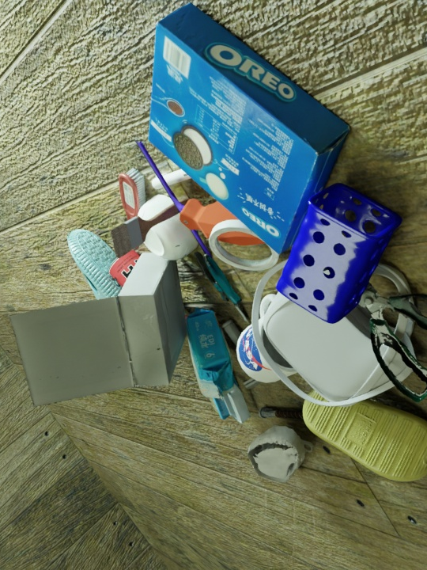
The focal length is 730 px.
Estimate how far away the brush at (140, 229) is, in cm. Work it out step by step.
Edge pixels: (115, 254), (175, 206)
Physical size across the view ≈ 10.8 cm
Size in the image = √((175 - 115)² + (254 - 206)²) = 77 px
Distance = focal length · physical size / size in the image = 730 · 10.8 / 77 = 102.4 cm
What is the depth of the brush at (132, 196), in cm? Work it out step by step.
Edge pixels: (130, 168), (134, 218)
Physical size across the view ≈ 8.1 cm
Size in the image = √((134 - 130)² + (218 - 168)²) = 50 px
Distance = focal length · physical size / size in the image = 730 · 8.1 / 50 = 118.3 cm
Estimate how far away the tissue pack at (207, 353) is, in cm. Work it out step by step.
Edge pixels: (198, 308), (219, 397)
Physical size across the view ≈ 15.4 cm
Size in the image = √((219 - 198)² + (397 - 308)²) = 91 px
Distance = focal length · physical size / size in the image = 730 · 15.4 / 91 = 123.5 cm
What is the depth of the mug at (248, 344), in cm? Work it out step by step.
Edge pixels: (266, 294), (288, 375)
Physical size across the view ≈ 12.0 cm
Size in the image = √((288 - 266)² + (375 - 294)²) = 84 px
Distance = focal length · physical size / size in the image = 730 · 12.0 / 84 = 104.3 cm
